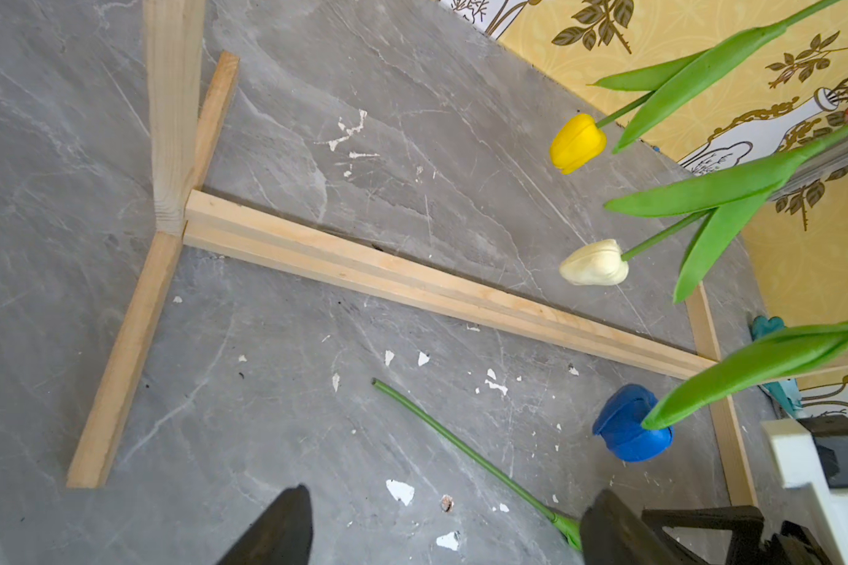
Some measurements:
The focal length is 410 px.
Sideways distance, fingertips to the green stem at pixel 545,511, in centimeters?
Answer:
Estimate: 8.3 cm right.
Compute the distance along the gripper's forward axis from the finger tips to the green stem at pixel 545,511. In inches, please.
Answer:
I'd say 5.8 in.
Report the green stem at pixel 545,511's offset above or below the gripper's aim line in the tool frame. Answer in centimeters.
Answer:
It's 21.0 cm down.
